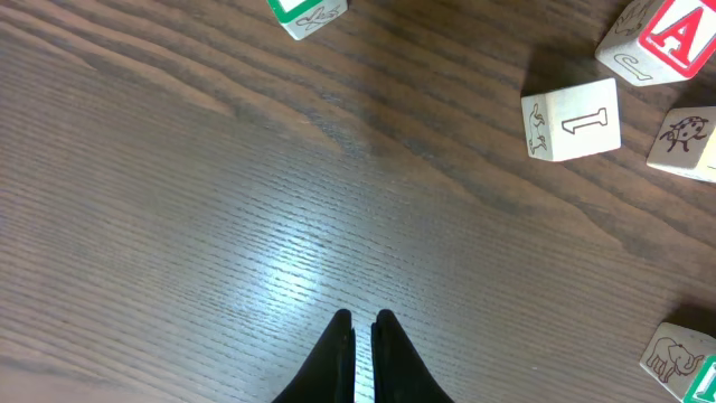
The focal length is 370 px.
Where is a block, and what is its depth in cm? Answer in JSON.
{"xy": [571, 115], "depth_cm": 15.3}
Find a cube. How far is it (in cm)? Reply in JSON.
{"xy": [682, 156], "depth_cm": 16.5}
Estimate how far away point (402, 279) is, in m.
0.20
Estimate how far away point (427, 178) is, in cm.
19.2
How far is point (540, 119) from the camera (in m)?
0.16
